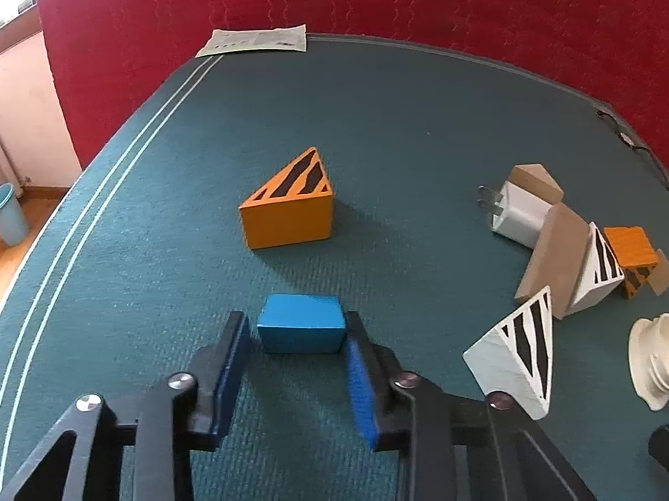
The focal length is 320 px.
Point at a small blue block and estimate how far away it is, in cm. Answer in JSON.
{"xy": [301, 323], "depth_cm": 11.1}
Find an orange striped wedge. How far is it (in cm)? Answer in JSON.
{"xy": [290, 202], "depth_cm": 13.7}
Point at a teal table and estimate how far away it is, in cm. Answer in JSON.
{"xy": [398, 122], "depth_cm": 23.7}
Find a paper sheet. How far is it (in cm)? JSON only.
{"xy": [253, 40], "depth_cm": 37.6}
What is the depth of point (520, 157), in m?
0.21
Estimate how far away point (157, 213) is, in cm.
17.4
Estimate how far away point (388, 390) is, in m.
0.08
